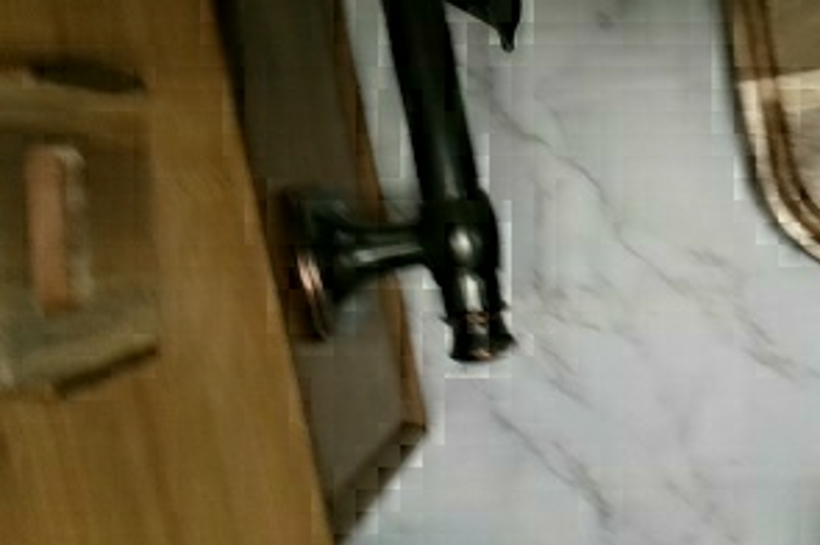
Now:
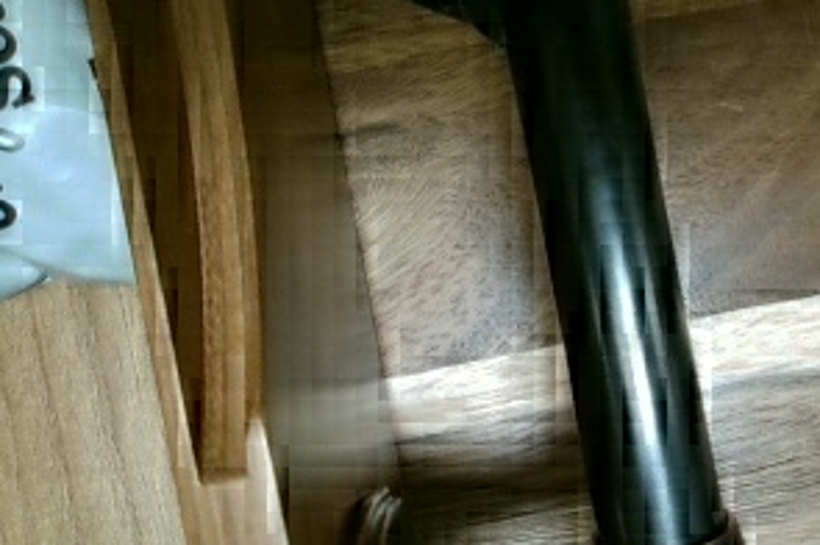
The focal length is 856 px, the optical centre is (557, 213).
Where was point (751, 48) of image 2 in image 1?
out of view
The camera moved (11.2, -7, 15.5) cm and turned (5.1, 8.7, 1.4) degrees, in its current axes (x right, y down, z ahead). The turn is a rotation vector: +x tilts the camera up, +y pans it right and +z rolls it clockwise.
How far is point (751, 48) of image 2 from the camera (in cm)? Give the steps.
Match in image 1: out of view, so can't triangulate
Estimated depth ≈ 21.1 cm
